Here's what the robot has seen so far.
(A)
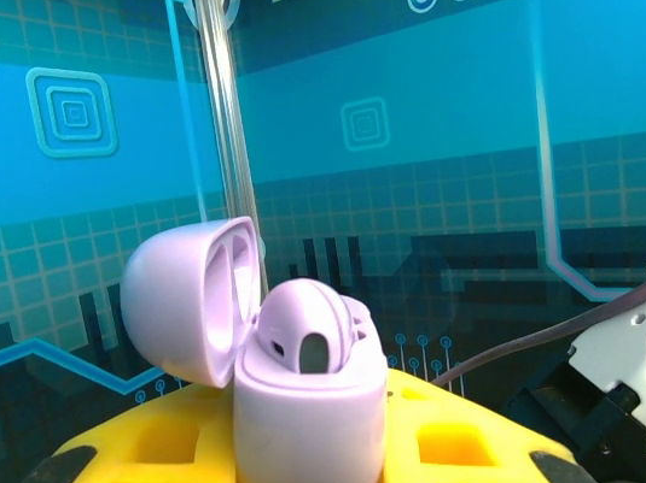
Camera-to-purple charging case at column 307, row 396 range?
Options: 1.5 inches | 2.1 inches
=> 2.1 inches
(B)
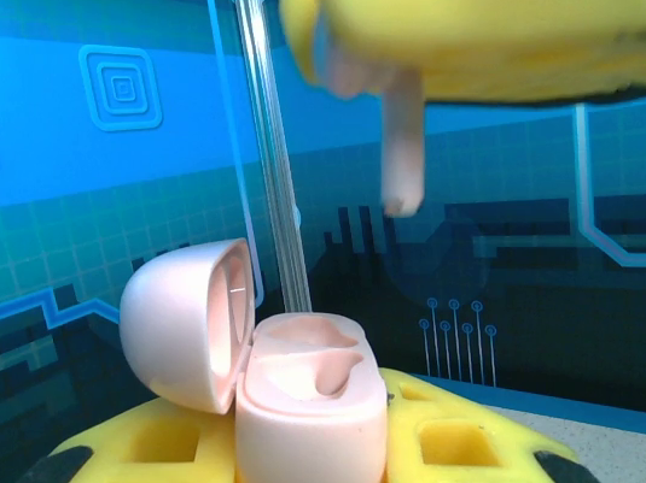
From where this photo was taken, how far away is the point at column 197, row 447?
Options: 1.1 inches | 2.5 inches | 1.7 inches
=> 2.5 inches
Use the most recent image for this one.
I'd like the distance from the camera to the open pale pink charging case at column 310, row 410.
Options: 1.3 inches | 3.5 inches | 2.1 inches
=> 2.1 inches
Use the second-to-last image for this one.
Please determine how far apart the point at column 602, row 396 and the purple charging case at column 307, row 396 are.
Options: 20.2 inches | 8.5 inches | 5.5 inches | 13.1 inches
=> 8.5 inches
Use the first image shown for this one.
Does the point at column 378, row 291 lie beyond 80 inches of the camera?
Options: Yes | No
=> No
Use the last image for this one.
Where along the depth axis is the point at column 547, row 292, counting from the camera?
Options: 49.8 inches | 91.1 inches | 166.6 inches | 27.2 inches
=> 27.2 inches
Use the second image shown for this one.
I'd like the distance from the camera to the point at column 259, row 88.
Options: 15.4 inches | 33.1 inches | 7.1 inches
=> 33.1 inches
